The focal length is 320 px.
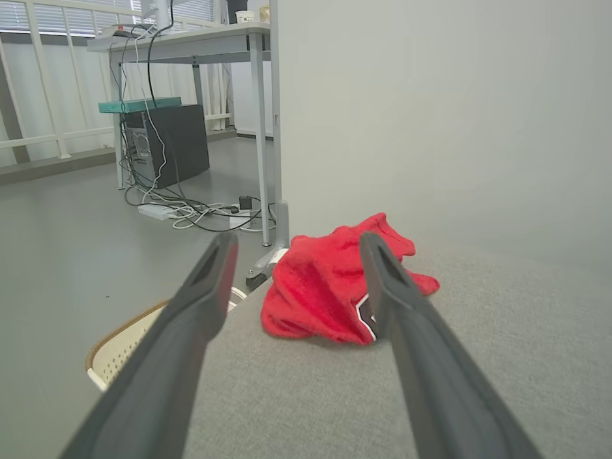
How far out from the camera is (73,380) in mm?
762

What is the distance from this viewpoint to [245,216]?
1.52 meters

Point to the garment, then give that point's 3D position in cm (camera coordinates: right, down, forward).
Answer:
(328, 287), at (2.1, 5.5, 30.6)

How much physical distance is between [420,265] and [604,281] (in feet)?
0.73

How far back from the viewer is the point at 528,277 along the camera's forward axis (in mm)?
401

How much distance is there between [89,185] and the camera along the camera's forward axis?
2146 millimetres

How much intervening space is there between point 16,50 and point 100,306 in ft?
7.05

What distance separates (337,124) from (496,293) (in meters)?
0.61

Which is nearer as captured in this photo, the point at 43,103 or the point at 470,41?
the point at 470,41

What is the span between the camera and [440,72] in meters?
0.67

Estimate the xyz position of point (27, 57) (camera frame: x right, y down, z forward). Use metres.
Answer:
(-1.895, -1.170, 2.053)

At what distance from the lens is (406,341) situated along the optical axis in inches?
2.76

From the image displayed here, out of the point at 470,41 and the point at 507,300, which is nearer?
the point at 507,300

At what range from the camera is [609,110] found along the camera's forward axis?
1.794 ft

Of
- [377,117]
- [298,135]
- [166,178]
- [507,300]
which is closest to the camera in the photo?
[507,300]

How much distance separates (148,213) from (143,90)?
1151mm

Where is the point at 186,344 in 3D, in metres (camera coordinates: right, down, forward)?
(-0.025, 0.024, 0.067)

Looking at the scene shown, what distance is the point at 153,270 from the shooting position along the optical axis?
1177 millimetres

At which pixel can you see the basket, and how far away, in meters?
[126,339], 0.676 meters
